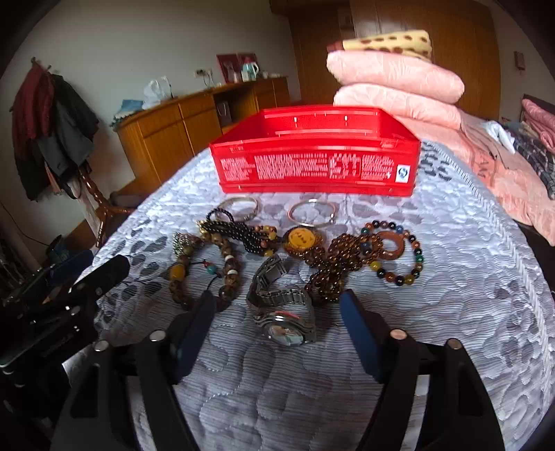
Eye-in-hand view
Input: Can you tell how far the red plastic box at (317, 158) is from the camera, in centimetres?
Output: 21.2
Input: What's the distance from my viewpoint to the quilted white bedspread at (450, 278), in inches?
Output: 5.1
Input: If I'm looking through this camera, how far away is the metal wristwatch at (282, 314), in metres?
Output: 0.111
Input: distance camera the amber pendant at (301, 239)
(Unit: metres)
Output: 0.177
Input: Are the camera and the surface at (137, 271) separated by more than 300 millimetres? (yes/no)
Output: No.
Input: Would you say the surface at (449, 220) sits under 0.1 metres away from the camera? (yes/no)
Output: No.
